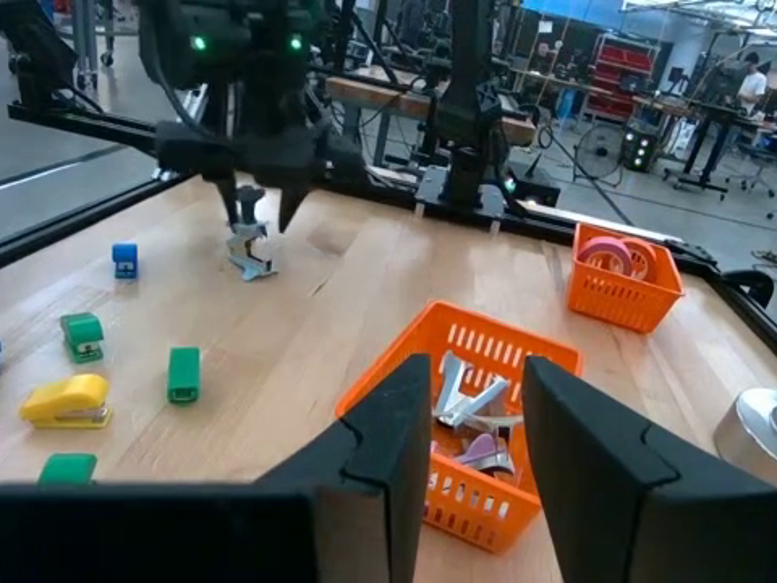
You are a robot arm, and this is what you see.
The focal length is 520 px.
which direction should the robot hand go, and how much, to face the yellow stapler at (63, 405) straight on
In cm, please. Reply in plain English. Centering the claw on the yellow stapler at (63, 405) means moving it 20.3 cm to the left and 9.5 cm down.
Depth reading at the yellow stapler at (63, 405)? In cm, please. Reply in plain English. The estimated depth of the yellow stapler at (63, 405) from the camera is 27.0 cm.
